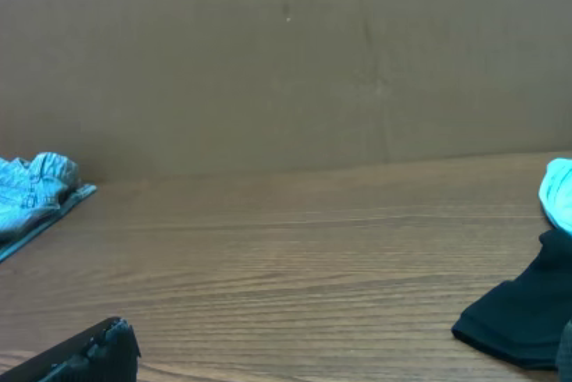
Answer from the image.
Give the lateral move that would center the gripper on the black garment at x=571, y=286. 17.1 centimeters right.
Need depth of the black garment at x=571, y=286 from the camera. That's 34.4 centimeters.
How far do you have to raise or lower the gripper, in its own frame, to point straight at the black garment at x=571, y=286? It's 14.7 centimeters down in the gripper's frame.
